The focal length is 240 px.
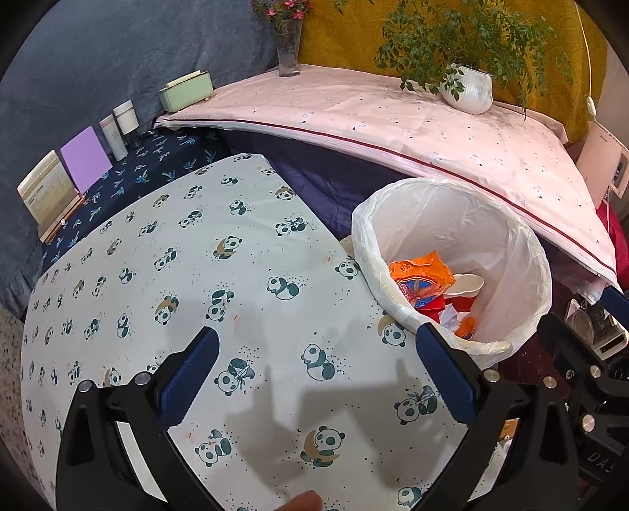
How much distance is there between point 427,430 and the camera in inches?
5.42

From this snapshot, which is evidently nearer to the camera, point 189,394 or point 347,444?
point 189,394

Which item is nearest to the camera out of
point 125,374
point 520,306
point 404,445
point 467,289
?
point 404,445

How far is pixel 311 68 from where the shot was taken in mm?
927

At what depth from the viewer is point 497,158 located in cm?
32.7

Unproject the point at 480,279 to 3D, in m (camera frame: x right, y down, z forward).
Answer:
(0.273, 0.039, 0.331)

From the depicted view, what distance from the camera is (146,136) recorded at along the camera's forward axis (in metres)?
0.729

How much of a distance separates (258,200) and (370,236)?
6.69 inches

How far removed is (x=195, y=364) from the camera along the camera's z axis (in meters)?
0.081

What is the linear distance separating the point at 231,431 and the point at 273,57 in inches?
54.77

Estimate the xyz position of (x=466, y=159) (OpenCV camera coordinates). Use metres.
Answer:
(0.241, -0.153, 0.310)

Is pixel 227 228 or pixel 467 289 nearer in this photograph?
pixel 227 228

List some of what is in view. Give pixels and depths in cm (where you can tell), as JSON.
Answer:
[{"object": "panda-print table", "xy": [197, 299], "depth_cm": 23.1}, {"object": "cream booklet", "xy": [47, 193]}, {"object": "purple card", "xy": [87, 157]}]

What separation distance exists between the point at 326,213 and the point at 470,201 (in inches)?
19.79

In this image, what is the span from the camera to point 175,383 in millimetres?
65

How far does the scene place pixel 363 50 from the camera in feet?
2.434

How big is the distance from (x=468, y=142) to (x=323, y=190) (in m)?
0.439

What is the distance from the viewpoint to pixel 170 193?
1.205 feet
